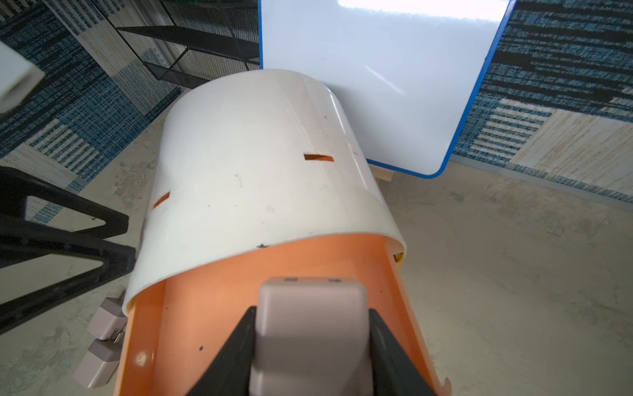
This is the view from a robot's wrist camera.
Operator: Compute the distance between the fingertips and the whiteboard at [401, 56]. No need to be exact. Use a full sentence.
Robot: The whiteboard sits 29 centimetres from the gripper's fingertips.
